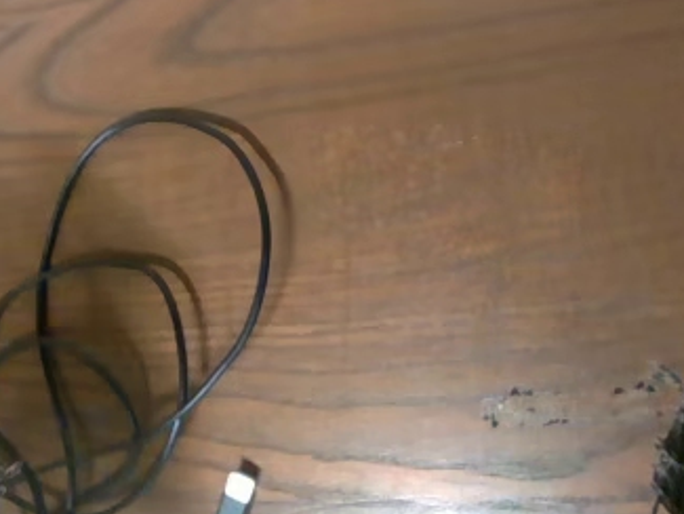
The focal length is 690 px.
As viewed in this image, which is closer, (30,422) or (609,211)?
(609,211)

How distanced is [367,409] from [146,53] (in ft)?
0.757

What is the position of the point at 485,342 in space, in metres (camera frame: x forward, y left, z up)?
(0.314, -0.064, -0.038)

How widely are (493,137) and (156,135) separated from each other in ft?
0.609

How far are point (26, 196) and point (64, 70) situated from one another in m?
0.082

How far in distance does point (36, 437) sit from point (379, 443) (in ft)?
0.727

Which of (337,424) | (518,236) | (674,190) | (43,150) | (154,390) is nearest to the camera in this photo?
(674,190)

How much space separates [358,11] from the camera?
333 millimetres

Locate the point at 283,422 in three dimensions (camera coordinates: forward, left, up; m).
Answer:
(0.351, 0.030, -0.084)

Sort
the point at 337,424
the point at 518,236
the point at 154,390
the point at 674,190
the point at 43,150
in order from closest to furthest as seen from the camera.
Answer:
the point at 674,190
the point at 518,236
the point at 337,424
the point at 154,390
the point at 43,150

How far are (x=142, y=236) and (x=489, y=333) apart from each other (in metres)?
0.198

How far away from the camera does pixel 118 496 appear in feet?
1.280

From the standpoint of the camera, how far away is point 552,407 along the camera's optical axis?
30.3 cm

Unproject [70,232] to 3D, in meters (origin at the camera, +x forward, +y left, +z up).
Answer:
(0.402, 0.163, 0.015)

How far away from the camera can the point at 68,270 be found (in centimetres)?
40.2

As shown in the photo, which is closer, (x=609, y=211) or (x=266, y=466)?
(x=609, y=211)

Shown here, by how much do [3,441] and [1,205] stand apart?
14.9 cm

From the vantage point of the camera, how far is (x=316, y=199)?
343 mm

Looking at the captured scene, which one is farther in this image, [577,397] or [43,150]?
[43,150]

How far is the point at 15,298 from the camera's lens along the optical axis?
418 mm

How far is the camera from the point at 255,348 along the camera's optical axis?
1.170 feet

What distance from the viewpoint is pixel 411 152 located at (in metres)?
0.325

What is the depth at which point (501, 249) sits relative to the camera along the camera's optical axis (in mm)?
310
